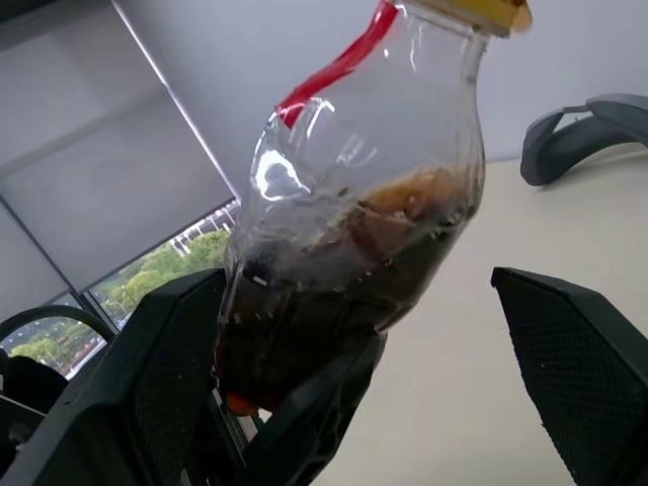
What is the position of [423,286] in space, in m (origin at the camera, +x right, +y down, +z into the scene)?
(0.027, 0.011, 0.105)

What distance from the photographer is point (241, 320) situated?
112 millimetres

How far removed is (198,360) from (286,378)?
3.7 cm

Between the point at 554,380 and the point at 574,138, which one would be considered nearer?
the point at 554,380

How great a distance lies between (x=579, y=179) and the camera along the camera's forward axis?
1.606 feet

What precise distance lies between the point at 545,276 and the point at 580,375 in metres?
0.024

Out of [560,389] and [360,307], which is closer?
[560,389]

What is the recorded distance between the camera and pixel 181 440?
0.072m

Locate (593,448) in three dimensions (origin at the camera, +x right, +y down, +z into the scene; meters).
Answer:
(0.046, 0.035, 0.067)

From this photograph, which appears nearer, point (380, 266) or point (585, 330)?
point (585, 330)

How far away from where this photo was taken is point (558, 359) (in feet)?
0.252

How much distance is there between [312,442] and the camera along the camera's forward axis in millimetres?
99

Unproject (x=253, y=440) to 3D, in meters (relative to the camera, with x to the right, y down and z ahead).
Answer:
(-0.018, 0.052, 0.105)

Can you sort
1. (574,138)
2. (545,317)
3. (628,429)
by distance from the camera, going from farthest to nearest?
(574,138) > (545,317) > (628,429)

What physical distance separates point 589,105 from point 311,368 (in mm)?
493

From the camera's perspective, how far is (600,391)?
6.5cm

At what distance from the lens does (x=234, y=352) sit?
4.54 inches

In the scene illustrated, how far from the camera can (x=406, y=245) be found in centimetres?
9.5

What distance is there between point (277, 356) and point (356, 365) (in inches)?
0.88

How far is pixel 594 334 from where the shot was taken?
6.7cm

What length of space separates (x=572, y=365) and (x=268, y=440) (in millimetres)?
71

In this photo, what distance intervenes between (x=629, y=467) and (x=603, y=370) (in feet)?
0.046

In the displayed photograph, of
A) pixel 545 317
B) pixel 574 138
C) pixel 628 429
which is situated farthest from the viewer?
pixel 574 138
